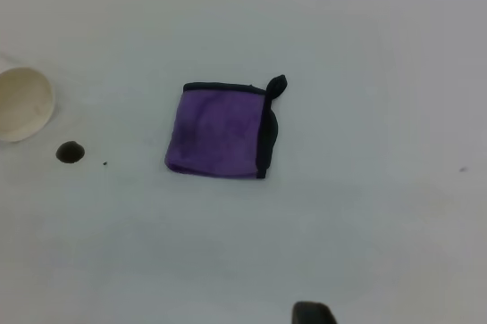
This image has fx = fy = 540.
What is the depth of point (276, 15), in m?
0.696
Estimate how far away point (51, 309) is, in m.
0.508
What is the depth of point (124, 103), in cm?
63.8
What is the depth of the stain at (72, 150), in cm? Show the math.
Actual size ≈ 2.7 cm
Edge pixels: (62, 161), (79, 144)
Apparent size = √((79 - 62)² + (161 - 144)²) = 24 px
Depth = focal length × actual size / apparent size = 540 × 2.7 / 24 = 60.8 cm
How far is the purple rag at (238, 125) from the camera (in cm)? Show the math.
Actual size ≈ 11.4 cm
Edge pixels: (177, 114), (277, 133)
Apparent size = √((277 - 177)² + (133 - 114)²) = 102 px
Depth = focal length × actual size / apparent size = 540 × 11.4 / 102 = 60.4 cm
